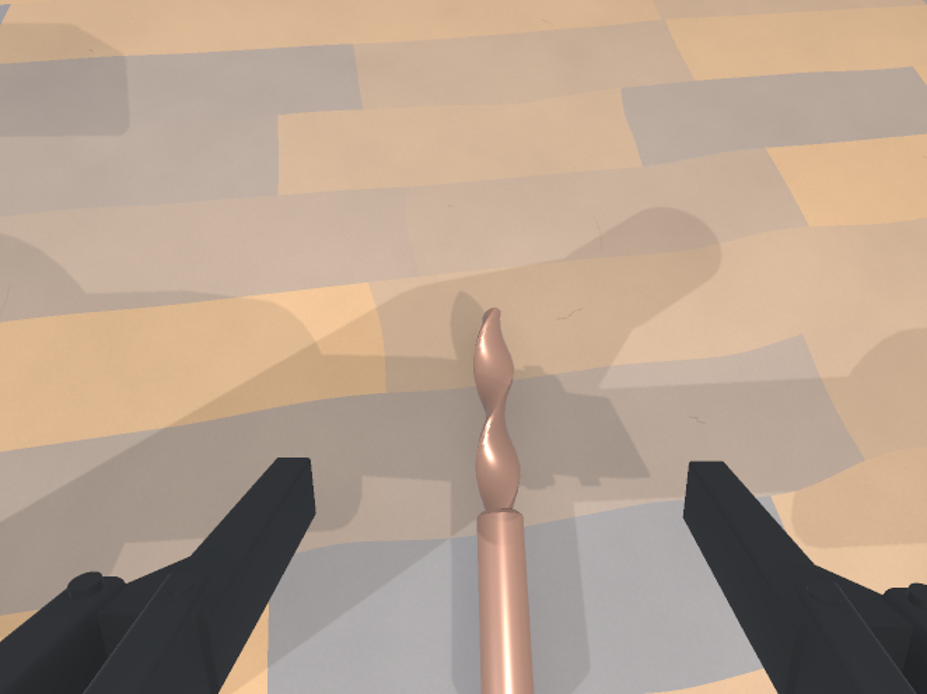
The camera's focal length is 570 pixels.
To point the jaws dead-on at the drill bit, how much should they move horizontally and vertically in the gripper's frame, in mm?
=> Right: 1 mm / down: 10 mm.
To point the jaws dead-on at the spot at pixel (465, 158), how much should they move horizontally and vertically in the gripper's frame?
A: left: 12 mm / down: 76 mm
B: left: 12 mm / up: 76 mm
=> B
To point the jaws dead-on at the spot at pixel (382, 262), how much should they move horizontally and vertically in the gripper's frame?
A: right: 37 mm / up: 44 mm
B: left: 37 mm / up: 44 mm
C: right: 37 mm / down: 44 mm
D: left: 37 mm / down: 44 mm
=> B
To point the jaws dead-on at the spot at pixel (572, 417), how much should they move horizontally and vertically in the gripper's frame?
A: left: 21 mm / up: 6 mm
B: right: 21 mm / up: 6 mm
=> B
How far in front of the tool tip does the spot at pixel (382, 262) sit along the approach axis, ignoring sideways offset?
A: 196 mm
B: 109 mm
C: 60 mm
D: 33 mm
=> C
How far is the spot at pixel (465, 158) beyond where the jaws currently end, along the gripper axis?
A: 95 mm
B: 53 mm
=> A
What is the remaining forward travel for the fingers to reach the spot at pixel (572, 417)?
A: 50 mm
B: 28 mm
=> B
